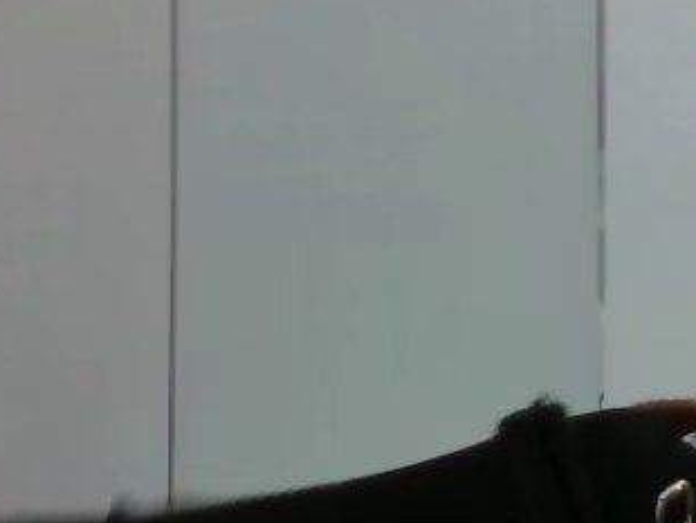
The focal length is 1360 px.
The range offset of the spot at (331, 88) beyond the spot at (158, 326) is 10.0 cm.
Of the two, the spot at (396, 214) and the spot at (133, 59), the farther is the spot at (396, 214).
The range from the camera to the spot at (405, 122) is 76.4 cm.
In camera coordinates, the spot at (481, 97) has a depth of 82.4 cm.
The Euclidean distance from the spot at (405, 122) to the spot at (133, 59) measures 19.5 cm.
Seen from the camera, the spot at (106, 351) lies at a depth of 59.4 cm.
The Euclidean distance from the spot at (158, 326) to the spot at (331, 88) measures 17.4 cm.
